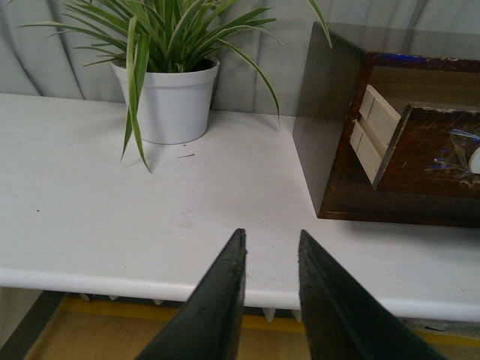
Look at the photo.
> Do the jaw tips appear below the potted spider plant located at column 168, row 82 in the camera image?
Yes.
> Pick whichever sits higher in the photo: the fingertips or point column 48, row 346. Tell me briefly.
In the photo, the fingertips appear higher than point column 48, row 346.
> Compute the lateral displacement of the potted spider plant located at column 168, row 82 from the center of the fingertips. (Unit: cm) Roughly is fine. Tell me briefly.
12 centimetres left, approximately.
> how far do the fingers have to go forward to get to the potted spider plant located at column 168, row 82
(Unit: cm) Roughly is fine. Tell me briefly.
Approx. 41 centimetres.
